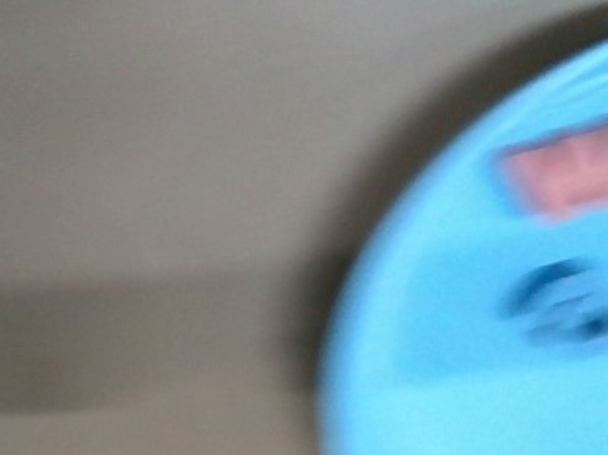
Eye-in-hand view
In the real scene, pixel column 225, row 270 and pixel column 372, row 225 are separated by four centimetres, point to point.
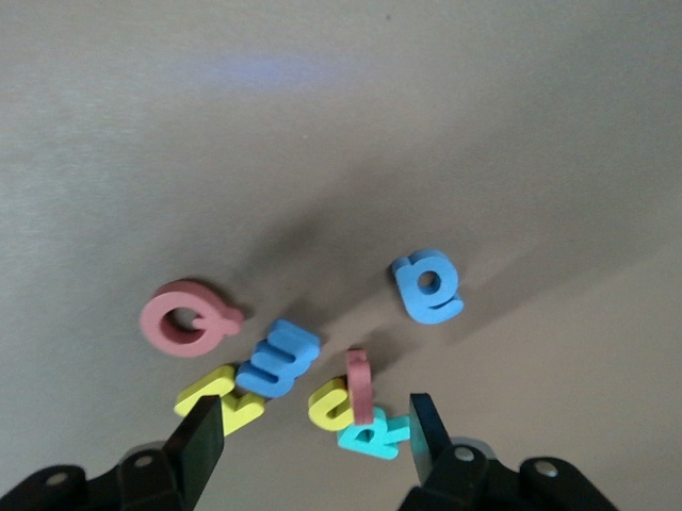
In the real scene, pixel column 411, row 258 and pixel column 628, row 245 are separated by ten centimetres, point to point.
